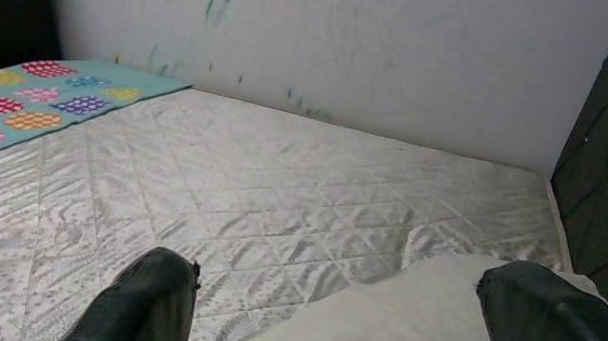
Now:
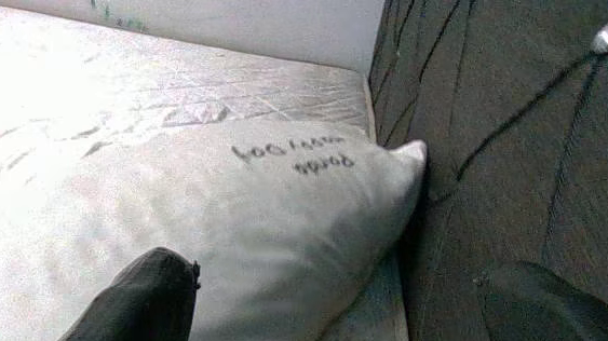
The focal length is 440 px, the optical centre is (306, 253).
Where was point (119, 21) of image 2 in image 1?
[308, 110]
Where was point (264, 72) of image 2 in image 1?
[442, 170]
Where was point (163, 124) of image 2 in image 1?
[356, 224]
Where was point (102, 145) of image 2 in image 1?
[305, 244]
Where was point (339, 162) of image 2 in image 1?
hidden
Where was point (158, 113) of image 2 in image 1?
[350, 212]
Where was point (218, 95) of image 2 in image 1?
[402, 194]
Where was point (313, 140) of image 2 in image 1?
hidden
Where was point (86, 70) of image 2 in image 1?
[285, 161]
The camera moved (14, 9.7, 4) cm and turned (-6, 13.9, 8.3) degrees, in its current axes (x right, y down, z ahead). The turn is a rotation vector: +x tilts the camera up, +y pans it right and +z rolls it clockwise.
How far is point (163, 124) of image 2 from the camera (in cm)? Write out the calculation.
In image 1: (356, 224)
Lens distortion: small
Corrected for the turn = (356, 224) rotated by (6, -13.9, -8.3) degrees = (241, 178)
Disparity in x = 241 − 163 = 78 px
Pixels from centre = 241 − 306 = -65 px
Depth = (focal length × move right − pixels from centre × move ahead) / disparity = (440 × 14 − (-65) × 4) / 78 = (6160 − (-260)) / 78 = 6420 / 78 = 82.3 cm
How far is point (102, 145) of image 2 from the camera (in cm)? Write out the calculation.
In image 1: (305, 244)
Lens distortion: small
Corrected for the turn = (305, 244) rotated by (6, -13.9, -8.3) degrees = (191, 205)
Disparity in x = 191 − 102 = 89 px
Pixels from centre = 191 − 306 = -115 px
Depth = (focal length × move right − pixels from centre × move ahead) / disparity = (440 × 14 − (-115) × 4) / 89 = (6160 − (-460)) / 89 = 6620 / 89 = 74.4 cm
